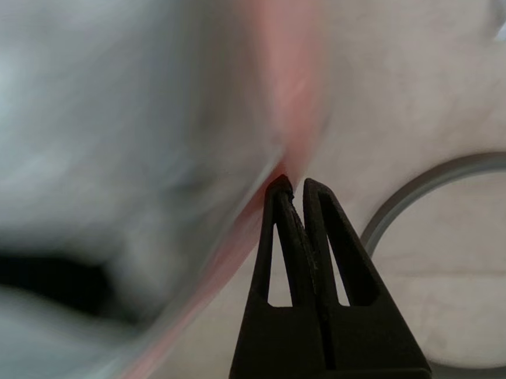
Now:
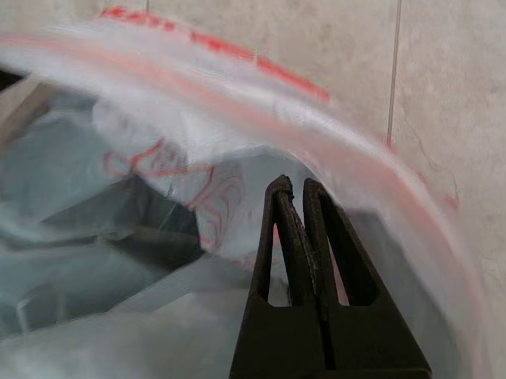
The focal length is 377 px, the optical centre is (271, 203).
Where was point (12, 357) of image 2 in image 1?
out of view
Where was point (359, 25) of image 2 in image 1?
out of view
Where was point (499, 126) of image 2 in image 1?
out of view
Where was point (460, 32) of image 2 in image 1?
out of view
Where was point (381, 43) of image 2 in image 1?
out of view
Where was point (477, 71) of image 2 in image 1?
out of view
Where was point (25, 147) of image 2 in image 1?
out of view
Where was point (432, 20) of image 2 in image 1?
out of view
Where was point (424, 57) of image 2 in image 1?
out of view
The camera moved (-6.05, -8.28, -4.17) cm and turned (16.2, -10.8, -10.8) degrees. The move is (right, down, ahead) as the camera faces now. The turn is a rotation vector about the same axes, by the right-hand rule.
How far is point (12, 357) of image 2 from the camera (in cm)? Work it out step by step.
Match in image 1: out of view, so can't triangulate
Depth by eye ≈ 18.5 cm
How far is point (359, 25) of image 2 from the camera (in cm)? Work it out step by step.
Match in image 1: out of view, so can't triangulate
Depth by eye ≈ 36.5 cm
